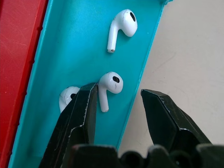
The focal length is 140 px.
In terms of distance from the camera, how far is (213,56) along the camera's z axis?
0.12m

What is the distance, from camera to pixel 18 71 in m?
0.07

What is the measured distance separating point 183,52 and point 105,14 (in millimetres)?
73

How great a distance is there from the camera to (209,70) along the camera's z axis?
0.12 m

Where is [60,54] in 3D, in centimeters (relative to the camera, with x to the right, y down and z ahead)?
(-3.4, -2.0, 9.4)

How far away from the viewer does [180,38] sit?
0.381 feet

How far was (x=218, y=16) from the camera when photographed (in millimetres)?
123

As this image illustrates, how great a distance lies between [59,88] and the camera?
0.313 feet

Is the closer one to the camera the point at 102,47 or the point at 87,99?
the point at 87,99

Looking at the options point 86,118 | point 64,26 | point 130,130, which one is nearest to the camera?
point 86,118

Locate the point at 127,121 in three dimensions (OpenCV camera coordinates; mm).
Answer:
(15, 32, 117)

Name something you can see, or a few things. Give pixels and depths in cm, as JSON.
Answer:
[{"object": "blue tray", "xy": [70, 52], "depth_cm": 9.7}]

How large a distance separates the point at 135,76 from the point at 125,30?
0.04 metres

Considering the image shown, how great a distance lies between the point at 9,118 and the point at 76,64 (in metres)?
0.05

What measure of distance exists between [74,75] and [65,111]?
0.133ft

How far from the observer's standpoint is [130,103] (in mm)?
119

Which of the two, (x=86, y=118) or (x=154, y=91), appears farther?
(x=154, y=91)

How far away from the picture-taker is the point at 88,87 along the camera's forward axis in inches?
3.53
